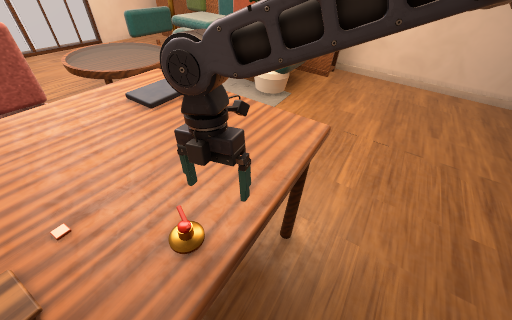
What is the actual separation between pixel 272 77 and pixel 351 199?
1.664 meters

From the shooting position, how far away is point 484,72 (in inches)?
114.00

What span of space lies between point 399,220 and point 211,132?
5.202ft

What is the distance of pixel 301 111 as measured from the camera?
8.399 ft

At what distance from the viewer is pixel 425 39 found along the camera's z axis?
3.025m

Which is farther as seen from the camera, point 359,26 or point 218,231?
point 218,231

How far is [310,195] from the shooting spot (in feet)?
5.302

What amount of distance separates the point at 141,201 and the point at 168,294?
244mm

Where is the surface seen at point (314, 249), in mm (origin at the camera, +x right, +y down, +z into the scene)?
(334, 511, 1306)

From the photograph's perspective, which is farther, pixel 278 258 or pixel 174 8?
pixel 174 8

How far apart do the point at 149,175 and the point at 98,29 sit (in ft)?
15.382

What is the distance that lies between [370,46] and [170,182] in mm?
3791

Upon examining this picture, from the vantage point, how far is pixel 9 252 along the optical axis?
45.7cm

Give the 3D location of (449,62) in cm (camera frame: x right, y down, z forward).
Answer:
(255.4, -128.7, 302.0)

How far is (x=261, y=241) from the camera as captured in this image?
4.346 ft

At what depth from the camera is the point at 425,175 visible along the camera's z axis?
185.1 cm

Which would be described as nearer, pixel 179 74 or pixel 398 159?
pixel 179 74

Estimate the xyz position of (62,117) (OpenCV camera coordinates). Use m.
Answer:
(-0.708, -0.156, 0.837)

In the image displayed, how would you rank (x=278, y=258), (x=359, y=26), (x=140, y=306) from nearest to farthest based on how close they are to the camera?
1. (x=359, y=26)
2. (x=140, y=306)
3. (x=278, y=258)

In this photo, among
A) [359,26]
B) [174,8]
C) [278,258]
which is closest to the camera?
[359,26]

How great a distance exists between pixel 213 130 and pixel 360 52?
389.6 cm

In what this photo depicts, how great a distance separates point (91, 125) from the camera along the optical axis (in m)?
0.809

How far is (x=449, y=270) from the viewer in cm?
125.7
